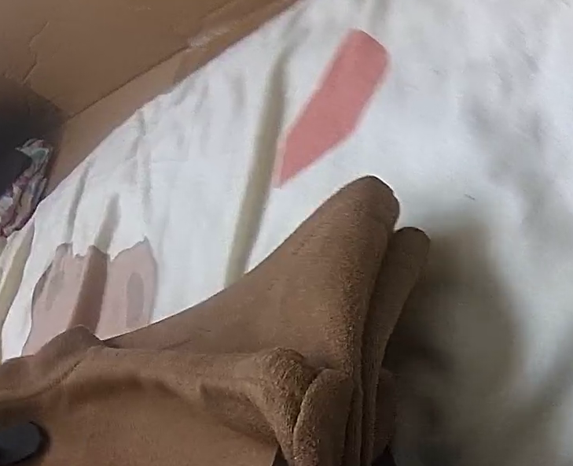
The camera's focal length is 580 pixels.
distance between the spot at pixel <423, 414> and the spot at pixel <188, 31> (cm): 40.9
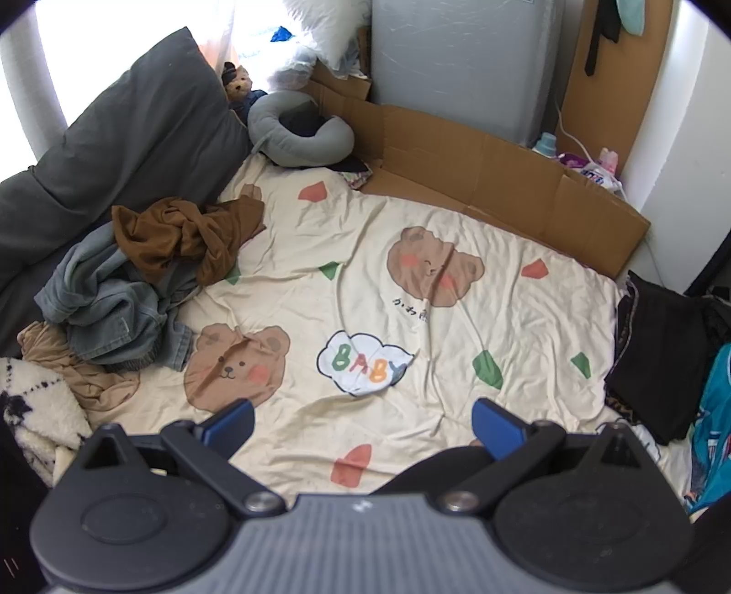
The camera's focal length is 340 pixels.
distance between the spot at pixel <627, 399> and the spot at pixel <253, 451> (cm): 66.2
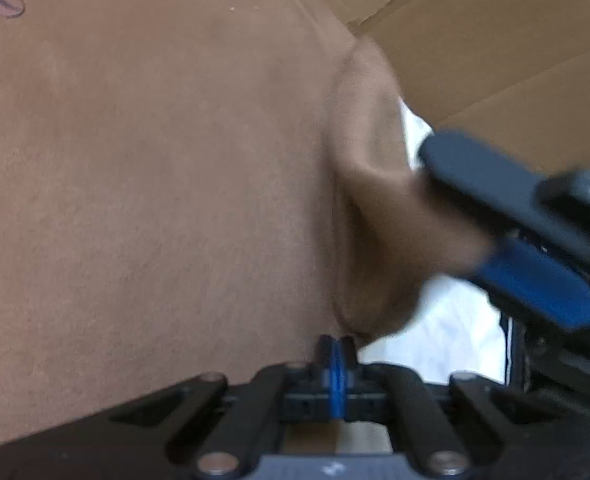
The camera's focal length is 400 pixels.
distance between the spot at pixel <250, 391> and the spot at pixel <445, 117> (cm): 31.6
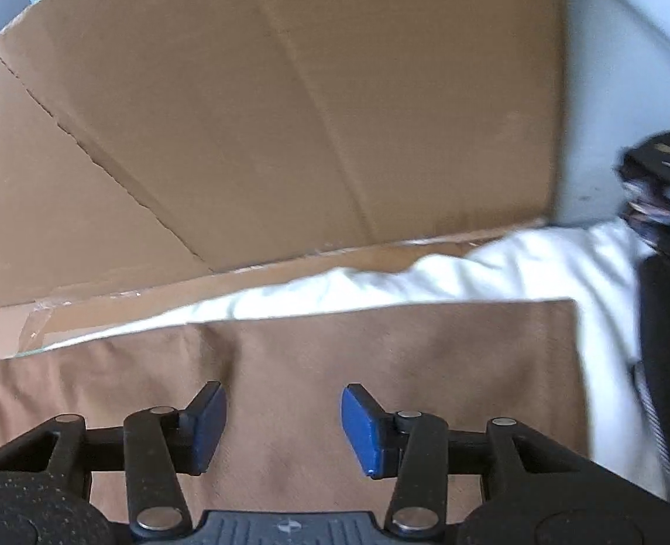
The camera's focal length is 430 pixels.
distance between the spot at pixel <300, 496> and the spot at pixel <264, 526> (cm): 14.0
